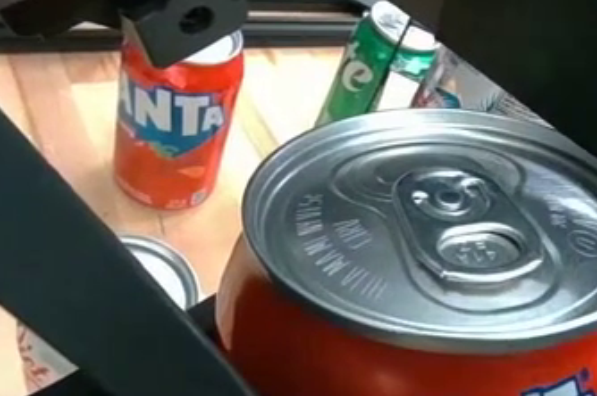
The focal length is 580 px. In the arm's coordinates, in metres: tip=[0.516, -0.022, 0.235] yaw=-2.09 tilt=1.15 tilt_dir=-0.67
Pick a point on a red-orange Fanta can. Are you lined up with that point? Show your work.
Red-orange Fanta can: pixel (438, 352)
Going straight down, the gripper lands at: (439, 320)
Error right in the image ≈ -0.016 m
Error up in the image ≈ -0.027 m
Image right, in the arm's axes = (cos(yaw), sin(yaw)) = (cos(-2.09), sin(-2.09)) = (-0.496, -0.868)
Image up, in the arm's axes = (-sin(yaw), cos(yaw)) = (0.868, -0.496)
Move = error right × image right + error up × image up = -0.016 × (-0.496, -0.868) + (-0.027) × (0.868, -0.496) = (-0.015, 0.027) m
New position = tip + move = (0.516, -0.022) + (-0.015, 0.027) = (0.501, 0.005) m
Length of the move = √((-0.015)² + 0.027²) = 0.031 m
Lined up (within 0.02 m)? 0.031 ≥ 0.02, so no
